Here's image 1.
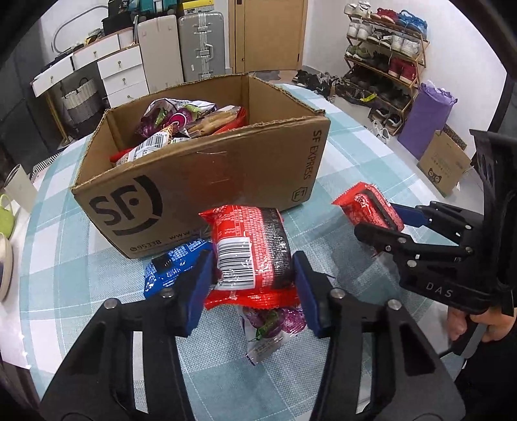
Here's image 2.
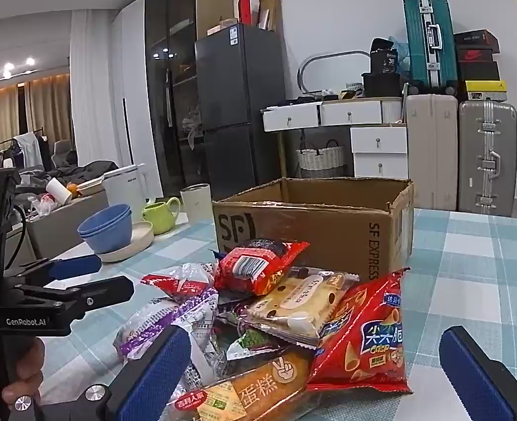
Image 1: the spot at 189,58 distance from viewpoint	130 cm
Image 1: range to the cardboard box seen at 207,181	15 cm
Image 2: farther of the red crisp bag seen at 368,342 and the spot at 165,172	The spot at 165,172
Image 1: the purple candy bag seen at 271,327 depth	12 cm
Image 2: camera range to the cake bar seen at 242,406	18 cm
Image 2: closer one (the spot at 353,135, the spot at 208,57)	The spot at 353,135
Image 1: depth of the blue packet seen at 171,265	14 cm
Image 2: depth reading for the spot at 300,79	271 cm
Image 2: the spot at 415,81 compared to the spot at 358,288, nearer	The spot at 358,288
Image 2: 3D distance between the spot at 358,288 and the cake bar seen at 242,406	13 cm
